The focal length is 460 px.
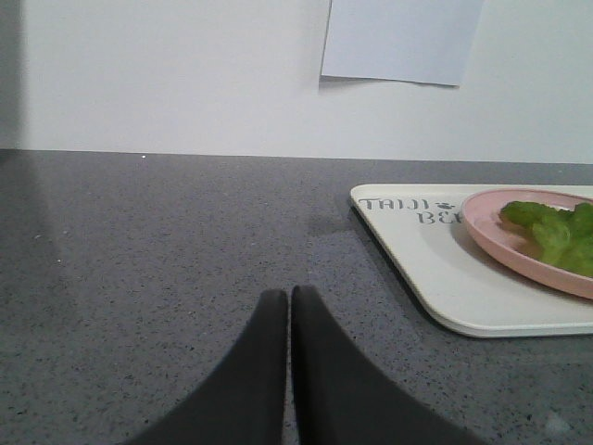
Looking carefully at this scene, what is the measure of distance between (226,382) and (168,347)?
223mm

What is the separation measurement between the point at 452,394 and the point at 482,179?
0.439 meters

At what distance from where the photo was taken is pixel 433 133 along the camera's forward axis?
2.278ft

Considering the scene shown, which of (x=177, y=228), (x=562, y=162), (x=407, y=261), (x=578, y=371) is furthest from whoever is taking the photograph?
(x=562, y=162)

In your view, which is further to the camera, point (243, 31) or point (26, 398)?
point (243, 31)

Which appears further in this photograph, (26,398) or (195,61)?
(195,61)

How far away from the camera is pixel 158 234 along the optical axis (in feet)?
1.385

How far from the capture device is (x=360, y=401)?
0.226 ft

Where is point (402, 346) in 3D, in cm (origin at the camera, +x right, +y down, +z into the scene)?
(7.5, 9.3, 29.6)

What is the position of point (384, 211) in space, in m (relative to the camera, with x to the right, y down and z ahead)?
(0.108, 0.012, 0.498)

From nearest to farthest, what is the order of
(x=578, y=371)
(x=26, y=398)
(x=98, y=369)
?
1. (x=26, y=398)
2. (x=98, y=369)
3. (x=578, y=371)

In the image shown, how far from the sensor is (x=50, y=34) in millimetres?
592

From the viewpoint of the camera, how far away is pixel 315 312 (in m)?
0.099

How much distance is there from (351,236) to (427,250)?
0.230 ft

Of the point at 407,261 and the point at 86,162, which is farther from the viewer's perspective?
the point at 86,162

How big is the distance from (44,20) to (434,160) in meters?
0.570

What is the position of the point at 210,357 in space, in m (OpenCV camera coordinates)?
(-0.044, 0.093, 0.273)

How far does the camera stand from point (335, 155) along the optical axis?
69.3 centimetres

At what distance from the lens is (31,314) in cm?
30.0

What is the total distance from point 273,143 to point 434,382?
463mm

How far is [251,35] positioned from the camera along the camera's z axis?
2.019 feet

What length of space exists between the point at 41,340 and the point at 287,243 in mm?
211

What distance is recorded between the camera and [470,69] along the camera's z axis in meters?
0.662
